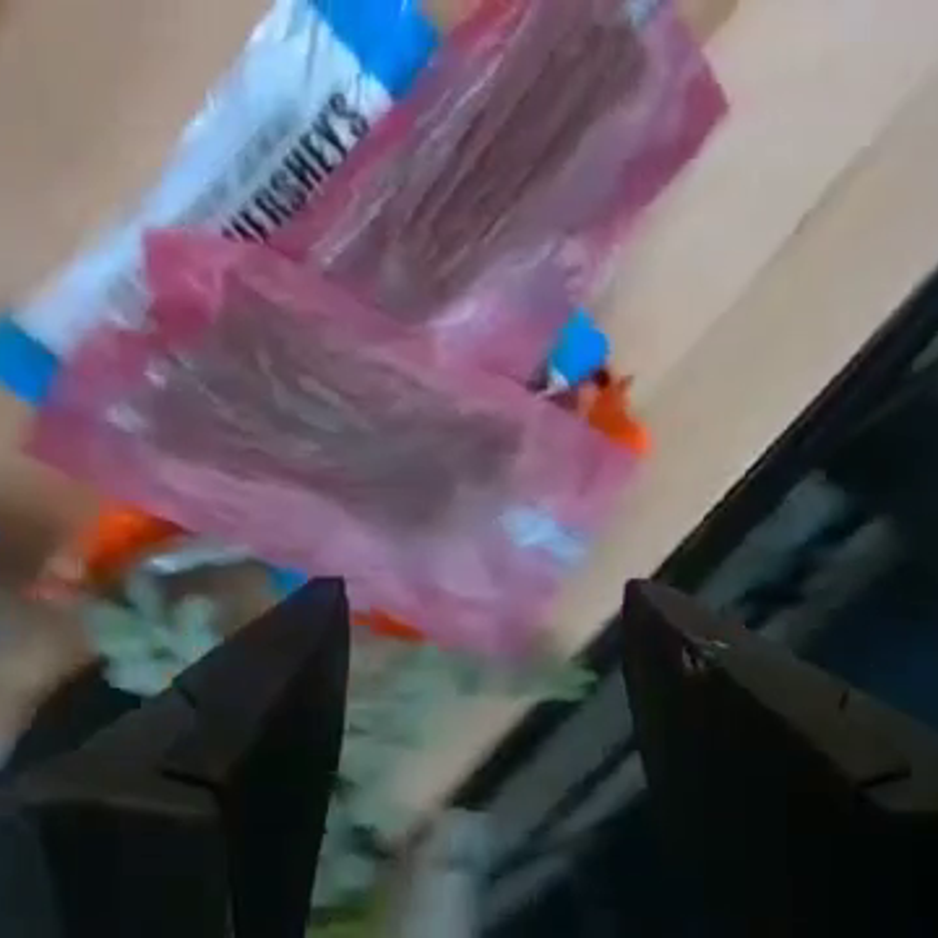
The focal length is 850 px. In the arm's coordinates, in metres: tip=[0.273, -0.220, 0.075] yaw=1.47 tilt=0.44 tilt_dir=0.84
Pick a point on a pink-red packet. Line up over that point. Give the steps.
Pink-red packet: pixel (274, 418)
Going straight down, the gripper lands at: (358, 409)
Gap right in the picture ≈ -0.015 m
Gap up in the picture ≈ 0.001 m
Picture right, in the arm's axes = (cos(yaw), sin(yaw)) = (cos(1.47), sin(1.47)) = (0.101, 0.995)
Picture up, in the arm's axes = (-sin(yaw), cos(yaw)) = (-0.995, 0.101)
Move = gap right * picture right + gap up * picture up = -0.015 * (0.101, 0.995) + 0.001 * (-0.995, 0.101) = (-0.003, -0.015) m
New position = tip + move = (0.273, -0.220) + (-0.003, -0.015) = (0.270, -0.235) m
Distance to move = sqrt((-0.003)^2 + (-0.015)^2) = 0.015 m
Lined up before the move (within 0.02 m)? 0.015 < 0.02, so yes
